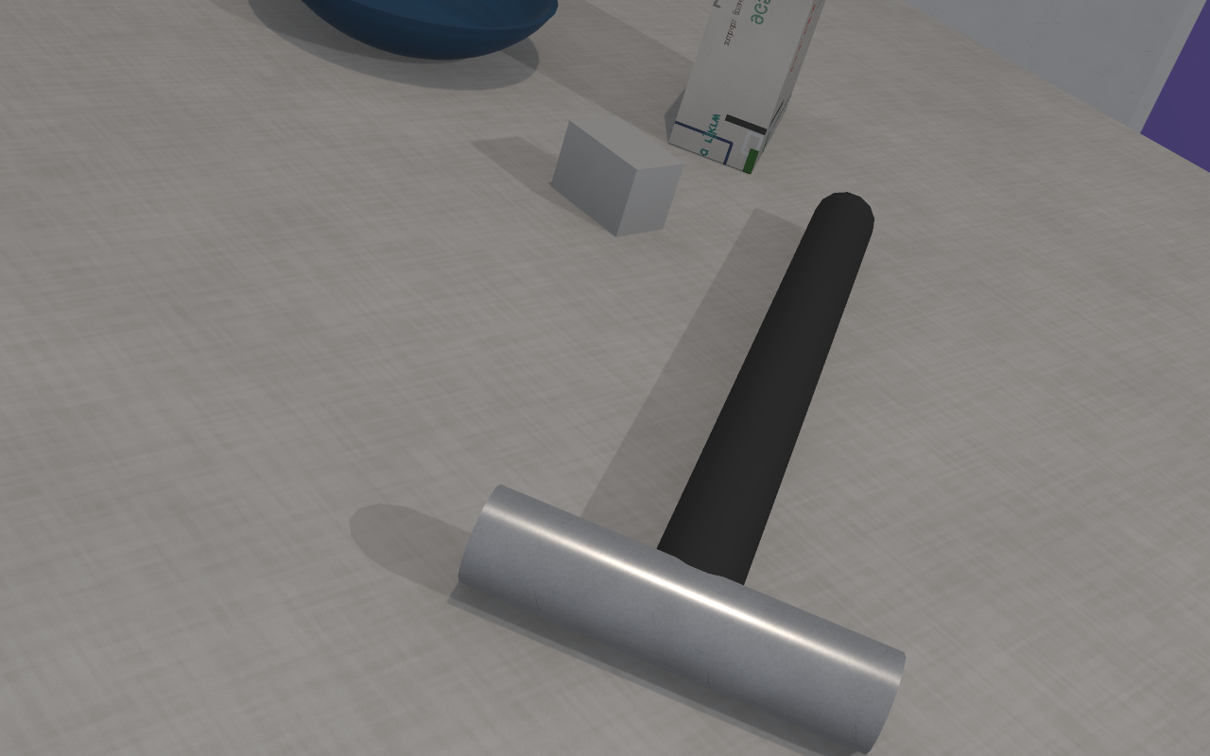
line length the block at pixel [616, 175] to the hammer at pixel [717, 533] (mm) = 216
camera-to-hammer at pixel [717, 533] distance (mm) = 399
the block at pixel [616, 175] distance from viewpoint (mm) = 579
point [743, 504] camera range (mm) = 415
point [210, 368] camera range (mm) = 442
